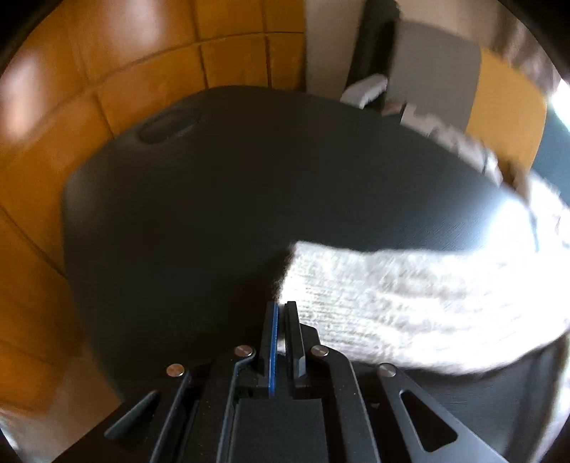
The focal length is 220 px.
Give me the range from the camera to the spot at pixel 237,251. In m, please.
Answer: That's 0.163 metres.
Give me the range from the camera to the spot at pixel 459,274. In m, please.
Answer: That's 0.134 metres.
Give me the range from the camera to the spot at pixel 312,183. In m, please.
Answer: That's 0.197 metres.
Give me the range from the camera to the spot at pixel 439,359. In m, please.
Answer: That's 0.106 metres.
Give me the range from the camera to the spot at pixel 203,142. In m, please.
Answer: That's 0.253 metres.
